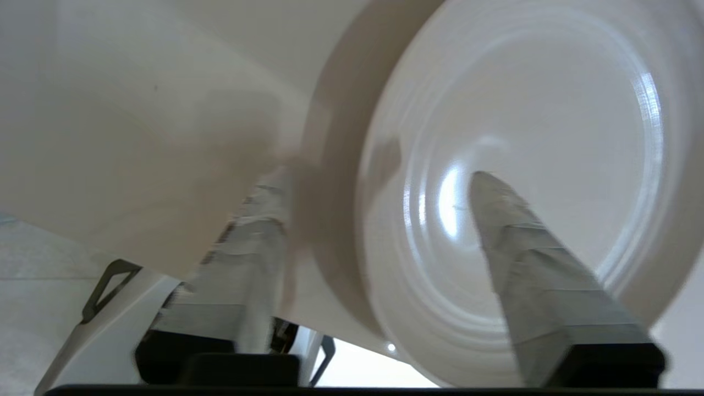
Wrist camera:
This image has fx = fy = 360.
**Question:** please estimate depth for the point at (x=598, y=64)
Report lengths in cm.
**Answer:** 17.7 cm

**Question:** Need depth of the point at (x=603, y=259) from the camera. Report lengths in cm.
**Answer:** 19.6 cm

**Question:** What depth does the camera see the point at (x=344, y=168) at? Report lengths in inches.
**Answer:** 6.1 in

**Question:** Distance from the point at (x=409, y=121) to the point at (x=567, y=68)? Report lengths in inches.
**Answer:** 3.6 in

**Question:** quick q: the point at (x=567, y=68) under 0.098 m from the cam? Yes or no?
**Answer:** no

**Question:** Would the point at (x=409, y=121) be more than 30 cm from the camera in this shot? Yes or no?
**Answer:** no

